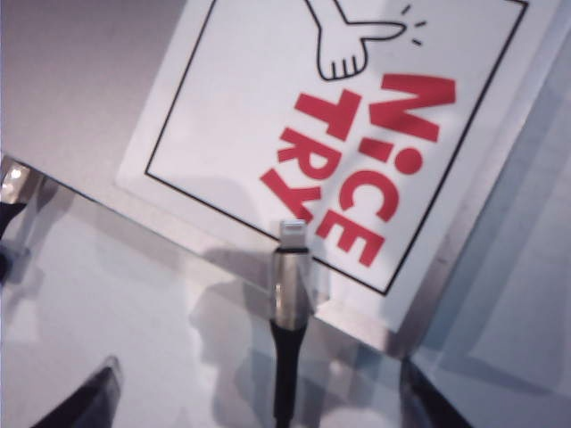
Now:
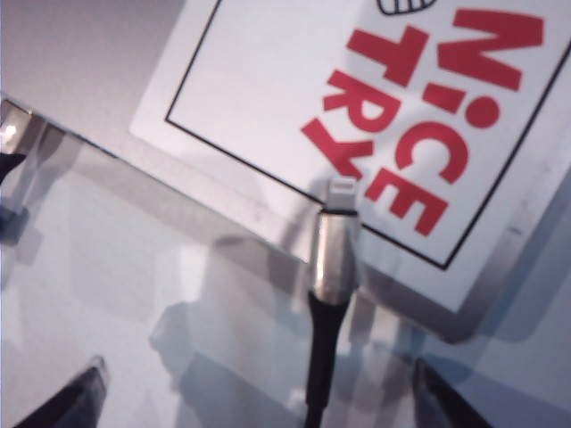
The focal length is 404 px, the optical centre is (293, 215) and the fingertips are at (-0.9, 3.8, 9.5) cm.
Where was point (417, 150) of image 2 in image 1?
[356, 194]
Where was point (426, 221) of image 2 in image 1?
[367, 254]
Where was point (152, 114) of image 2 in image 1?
[133, 168]
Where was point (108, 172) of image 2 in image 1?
[100, 216]
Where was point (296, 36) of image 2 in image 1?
[252, 99]
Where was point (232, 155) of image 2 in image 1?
[204, 202]
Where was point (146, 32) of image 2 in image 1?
[129, 85]
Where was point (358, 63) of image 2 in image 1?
[304, 122]
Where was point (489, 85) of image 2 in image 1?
[413, 138]
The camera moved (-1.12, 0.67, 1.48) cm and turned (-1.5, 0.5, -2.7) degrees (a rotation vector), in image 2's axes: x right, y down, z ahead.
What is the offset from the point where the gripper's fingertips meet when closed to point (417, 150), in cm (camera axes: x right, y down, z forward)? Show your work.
Match in image 1: (356, 194)
Lens distortion: small
Corrected for the turn = (356, 194) rotated by (1.5, -0.5, 2.7) degrees = (354, 186)
Parallax in x = 354 - 417 = -63 px
Pixels from centre = 354 - 293 = 61 px
Depth = (focal length × move right - pixels from centre × move ahead) / parallax = (404 × (-1.12) - 61 × 1.48) / (-63) = (-452.48 - 90.28) / (-63) = -542.76 / (-63) = 8.6 cm
Right of the camera = (x - centre x) × depth / focal length = (417 - 293) × 8.6 / 404 = 2.6 cm
Down from the camera = (y - centre y) × depth / focal length = (150 - 215) × 8.6 / 404 = -1.4 cm
Offset = (right, down, depth) - fingertips = (2.6, -1.4, 8.6) - (-0.9, 3.8, 9.5) = (3.5, -5.2, -0.9) cm
Would the fingertips close on that exact spot? no
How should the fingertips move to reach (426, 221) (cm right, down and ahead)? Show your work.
Match in image 1: (367, 254)
Lens distortion: small
Corrected for the turn = (367, 254) rotated by (1.5, -0.5, 2.7) degrees = (362, 247)
Parallax in x = 362 - 426 = -64 px
Pixels from centre = 362 - 293 = 69 px
Depth = (focal length × move right - pixels from centre × move ahead) / parallax = (404 × (-1.12) - 69 × 1.48) / (-64) = (-452.48 - 102.12) / (-64) = -554.6 / (-64) = 8.7 cm
Right of the camera = (x - centre x) × depth / focal length = (426 - 293) × 8.7 / 404 = 2.9 cm
Down from the camera = (y - centre y) × depth / focal length = (221 - 215) × 8.7 / 404 = 0.1 cm
Offset = (right, down, depth) - fingertips = (2.9, 0.1, 8.7) - (-0.9, 3.8, 9.5) = (3.8, -3.7, -0.8) cm
Would the fingertips close on that exact spot? no
